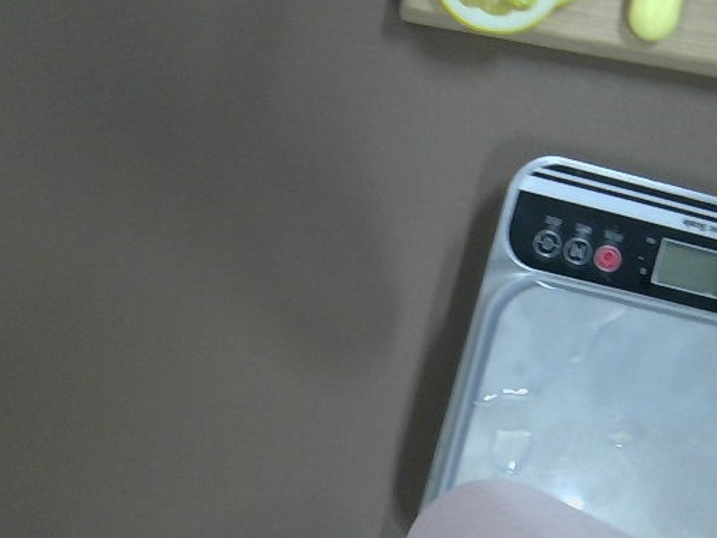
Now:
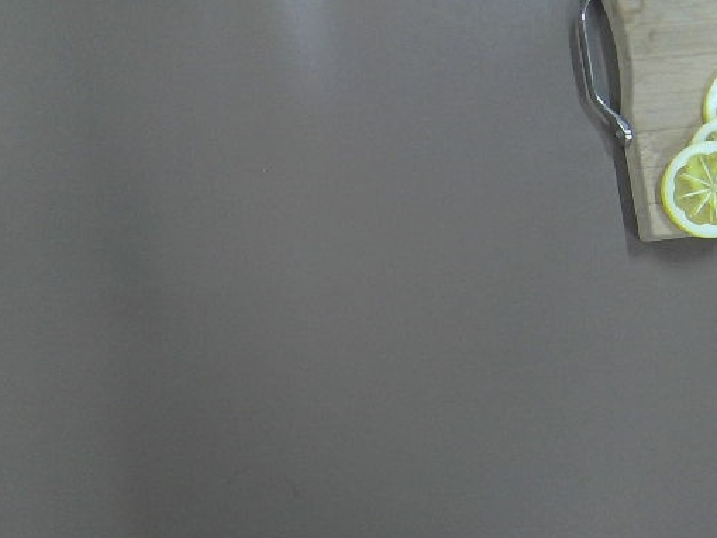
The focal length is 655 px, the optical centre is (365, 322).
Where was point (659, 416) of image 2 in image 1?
[356, 249]
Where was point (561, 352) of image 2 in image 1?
[255, 133]
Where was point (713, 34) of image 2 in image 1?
out of view
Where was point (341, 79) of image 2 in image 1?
out of view
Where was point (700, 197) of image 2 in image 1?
out of view
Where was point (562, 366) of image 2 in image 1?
[251, 151]
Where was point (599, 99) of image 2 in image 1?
out of view
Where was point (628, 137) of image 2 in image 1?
out of view
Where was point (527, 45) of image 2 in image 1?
out of view
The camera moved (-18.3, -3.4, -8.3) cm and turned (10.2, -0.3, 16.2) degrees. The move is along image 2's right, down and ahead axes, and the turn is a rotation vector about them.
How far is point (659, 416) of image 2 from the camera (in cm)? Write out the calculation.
Same point in image 1: (356, 249)
Lens distortion: small
Without the rotation = (356, 249) rotated by (-10.2, 0.3, -16.2) degrees = (356, 369)
Disparity in x = 356 - 659 = -303 px
Pixels from centre = 356 - 365 = -9 px
Depth = (focal length * move right - pixels from centre * move ahead) / disparity = (655 * (-18.3) - (-9) * (-8.3)) / (-303) = (-11986.5 - 74.7) / (-303) = -12061.2 / (-303) = 39.8 cm
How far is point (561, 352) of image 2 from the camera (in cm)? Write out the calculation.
Same point in image 1: (255, 133)
Lens distortion: small
Without the rotation = (255, 133) rotated by (-10.2, 0.3, -16.2) degrees = (231, 289)
Disparity in x = 231 - 561 = -330 px
Pixels from centre = 231 - 365 = -134 px
Depth = (focal length * move right - pixels from centre * move ahead) / disparity = (655 * (-18.3) - (-134) * (-8.3)) / (-330) = (-11986.5 - 1112.2) / (-330) = -13098.7 / (-330) = 39.7 cm
